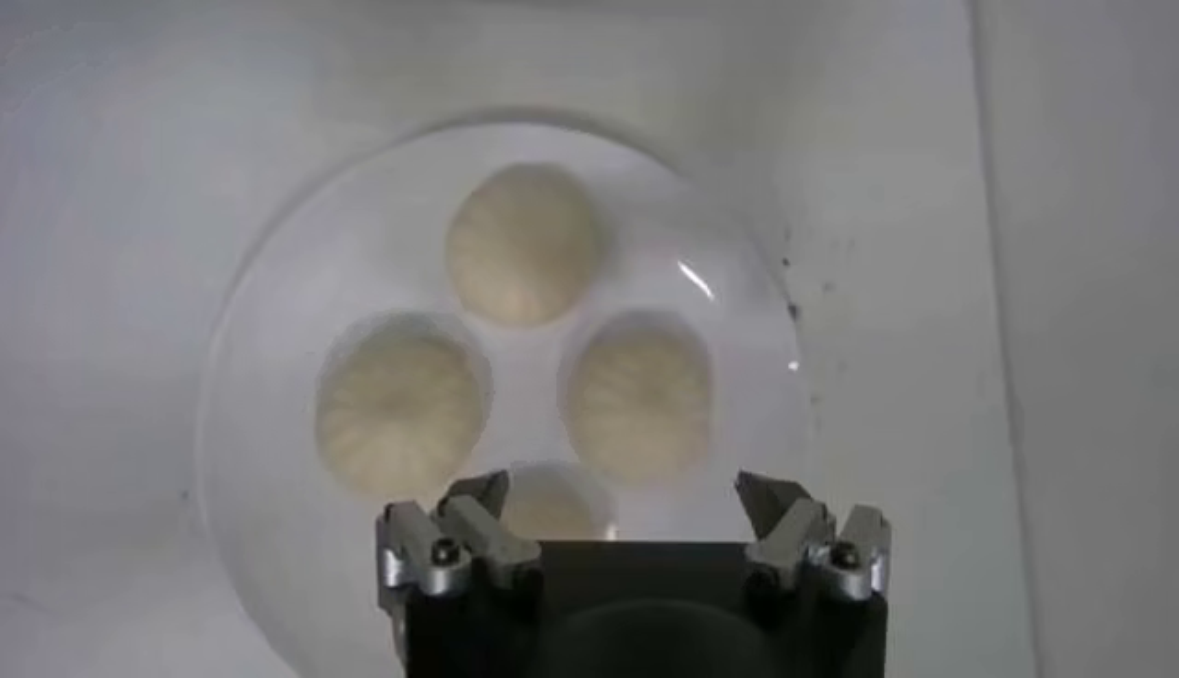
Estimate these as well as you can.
For a two-finger grasp, how wide is the baozi? Roughly is fine.
Approximately 85 mm.

How far does the camera sit from the baozi? Roughly is fine.
Around 321 mm.

